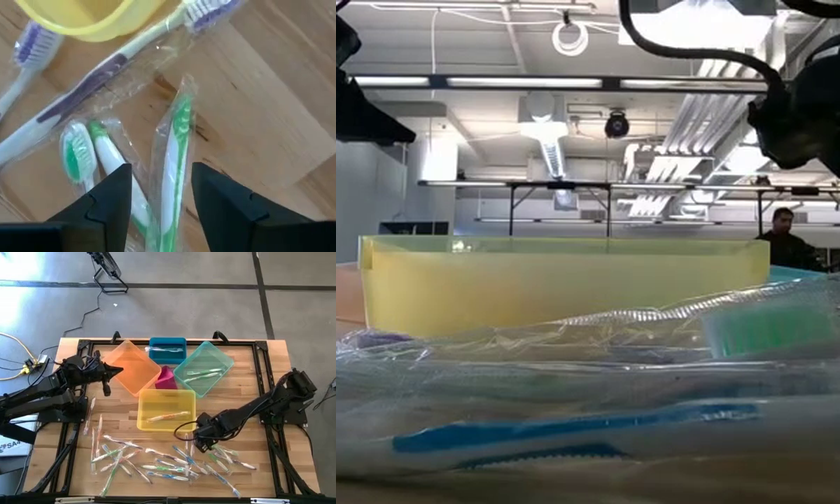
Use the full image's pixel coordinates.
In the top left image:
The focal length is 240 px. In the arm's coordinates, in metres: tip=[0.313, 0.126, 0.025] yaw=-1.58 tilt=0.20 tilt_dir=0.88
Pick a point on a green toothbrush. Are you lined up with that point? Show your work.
Green toothbrush: at (176, 157)
Spot straight below the gripper: (169, 152)
Offset right in the picture: about 0.004 m
Offset up in the picture: about -0.002 m
Picture right, in the arm's axes = (cos(yaw), sin(yaw)) = (cos(-1.58), sin(-1.58)) = (-0.009, -1.000)
Picture up, in the arm's axes = (-sin(yaw), cos(yaw)) = (1.000, -0.009)
Move = offset right * picture right + offset up * picture up = 0.004 * (-0.009, -1.000) + (-0.002) * (1.000, -0.009) = (-0.002, -0.004) m
Target = tip + move = (0.313, 0.126) + (-0.002, -0.004) = (0.311, 0.122) m
Length of the move = sqrt((-0.002)^2 + (-0.004)^2) = 0.004 m
Lined up (within 0.02 m)? 0.004 < 0.02, so yes
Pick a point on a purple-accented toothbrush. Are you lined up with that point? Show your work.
Purple-accented toothbrush: at (88, 91)
Spot straight below the gripper: (169, 152)
Offset right in the picture: about -0.046 m
Offset up in the picture: about 0.034 m
Picture right, in the arm's axes = (cos(yaw), sin(yaw)) = (cos(-1.58), sin(-1.58)) = (-0.009, -1.000)
Picture up, in the arm's axes = (-sin(yaw), cos(yaw)) = (1.000, -0.009)
Move = offset right * picture right + offset up * picture up = -0.046 * (-0.009, -1.000) + 0.034 * (1.000, -0.009) = (0.034, 0.046) m
Target = tip + move = (0.313, 0.126) + (0.034, 0.046) = (0.347, 0.172) m
Length of the move = sqrt(0.034^2 + 0.046^2) = 0.057 m
Lined up (within 0.02 m)? 0.057 >= 0.02, so no
